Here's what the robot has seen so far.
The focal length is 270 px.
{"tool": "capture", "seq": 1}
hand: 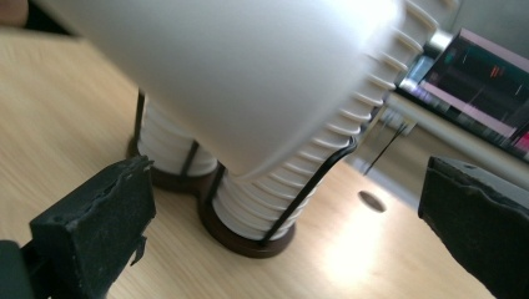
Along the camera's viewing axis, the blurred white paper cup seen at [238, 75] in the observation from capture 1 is 7.3 cm out.
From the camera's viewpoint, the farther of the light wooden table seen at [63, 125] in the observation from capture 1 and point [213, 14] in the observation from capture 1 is the light wooden table seen at [63, 125] in the observation from capture 1.
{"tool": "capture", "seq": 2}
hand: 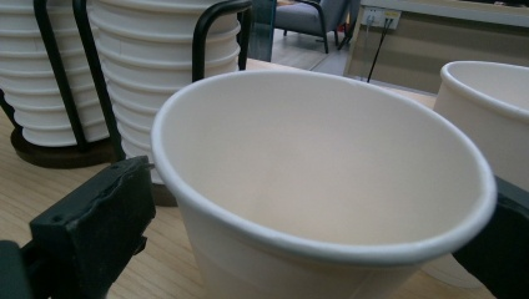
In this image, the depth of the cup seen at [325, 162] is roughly 10.8 cm.
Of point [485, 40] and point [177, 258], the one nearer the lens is point [177, 258].
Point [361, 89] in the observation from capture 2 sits 9.6 cm from the camera.
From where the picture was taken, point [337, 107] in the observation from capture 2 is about 10.2 cm away.
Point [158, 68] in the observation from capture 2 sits 14.5 cm from the camera.
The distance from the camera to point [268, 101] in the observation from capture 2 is 10.2 cm.
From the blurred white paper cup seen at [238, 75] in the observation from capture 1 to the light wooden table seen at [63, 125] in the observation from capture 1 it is 28.7 cm.
